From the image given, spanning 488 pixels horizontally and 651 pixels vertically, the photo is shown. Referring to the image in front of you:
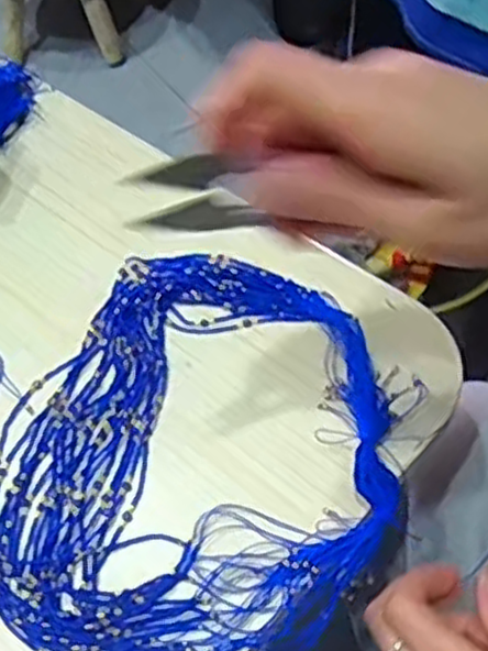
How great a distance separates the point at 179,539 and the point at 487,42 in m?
0.519

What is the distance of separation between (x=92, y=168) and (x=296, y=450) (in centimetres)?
21.7

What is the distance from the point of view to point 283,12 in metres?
1.117

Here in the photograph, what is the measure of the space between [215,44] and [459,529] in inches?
42.06

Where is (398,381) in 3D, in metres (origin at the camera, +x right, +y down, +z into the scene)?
(0.072, 0.027, 0.374)

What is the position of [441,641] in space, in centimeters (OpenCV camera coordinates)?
(8.2, 13.1, 31.7)

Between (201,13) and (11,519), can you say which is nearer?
(11,519)

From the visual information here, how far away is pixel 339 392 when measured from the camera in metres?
0.369

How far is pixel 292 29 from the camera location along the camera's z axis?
112.5cm

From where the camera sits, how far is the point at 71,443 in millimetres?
364

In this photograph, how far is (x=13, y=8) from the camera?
1.282 m

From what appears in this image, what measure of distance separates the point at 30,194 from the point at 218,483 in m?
0.218

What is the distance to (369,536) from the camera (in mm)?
321

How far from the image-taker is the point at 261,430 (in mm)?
363

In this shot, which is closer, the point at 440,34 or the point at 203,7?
the point at 440,34

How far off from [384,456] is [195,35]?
1115mm

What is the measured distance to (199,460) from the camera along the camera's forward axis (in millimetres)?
355

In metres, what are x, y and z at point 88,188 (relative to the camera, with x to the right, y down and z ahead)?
(-0.089, -0.076, 0.464)

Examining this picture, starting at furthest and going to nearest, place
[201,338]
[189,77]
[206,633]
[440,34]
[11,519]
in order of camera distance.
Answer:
1. [189,77]
2. [440,34]
3. [201,338]
4. [11,519]
5. [206,633]

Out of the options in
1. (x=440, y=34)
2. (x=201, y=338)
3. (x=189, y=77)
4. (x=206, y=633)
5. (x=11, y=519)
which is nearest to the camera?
(x=206, y=633)

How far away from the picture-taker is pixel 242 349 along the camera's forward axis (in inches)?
15.37

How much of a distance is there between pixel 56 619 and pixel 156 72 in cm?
109.2

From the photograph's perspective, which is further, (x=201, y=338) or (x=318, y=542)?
(x=201, y=338)
